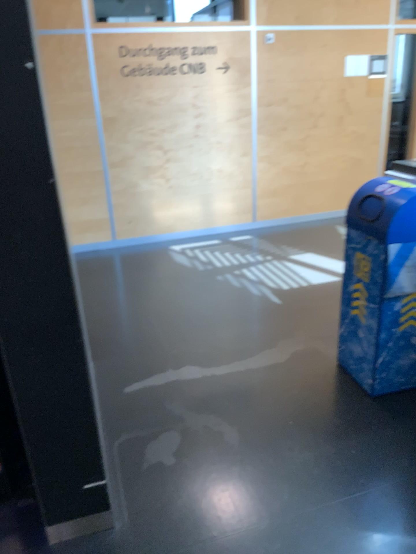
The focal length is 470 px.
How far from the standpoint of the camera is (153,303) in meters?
3.66

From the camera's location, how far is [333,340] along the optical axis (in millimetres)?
3035

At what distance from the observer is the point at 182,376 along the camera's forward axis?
2727 millimetres

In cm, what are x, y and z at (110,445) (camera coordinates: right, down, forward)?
(-45, 82, 220)

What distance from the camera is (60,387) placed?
1.55 meters

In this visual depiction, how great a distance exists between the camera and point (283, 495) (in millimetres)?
1904

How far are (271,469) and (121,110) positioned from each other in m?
3.73

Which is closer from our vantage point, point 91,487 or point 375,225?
point 91,487

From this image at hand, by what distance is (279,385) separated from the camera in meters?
2.60

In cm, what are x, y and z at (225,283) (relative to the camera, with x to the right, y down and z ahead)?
(15, 11, 394)

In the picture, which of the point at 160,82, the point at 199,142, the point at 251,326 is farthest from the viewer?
the point at 199,142

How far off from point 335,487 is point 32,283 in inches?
57.6

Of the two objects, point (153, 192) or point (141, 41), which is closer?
point (141, 41)

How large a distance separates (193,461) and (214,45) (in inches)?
158

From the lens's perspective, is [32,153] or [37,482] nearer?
[32,153]

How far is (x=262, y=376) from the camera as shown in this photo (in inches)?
106

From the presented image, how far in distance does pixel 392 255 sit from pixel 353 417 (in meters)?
0.83

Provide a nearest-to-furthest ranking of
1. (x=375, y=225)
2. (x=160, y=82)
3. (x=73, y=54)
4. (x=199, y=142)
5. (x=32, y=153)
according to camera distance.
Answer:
(x=32, y=153) → (x=375, y=225) → (x=73, y=54) → (x=160, y=82) → (x=199, y=142)

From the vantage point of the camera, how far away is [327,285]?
3.85 meters

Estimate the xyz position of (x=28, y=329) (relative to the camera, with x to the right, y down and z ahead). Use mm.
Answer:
(-553, 180, 1445)

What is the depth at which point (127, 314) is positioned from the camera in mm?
3510

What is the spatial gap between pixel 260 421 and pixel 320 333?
3.25 feet

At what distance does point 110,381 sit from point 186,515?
1.05 metres
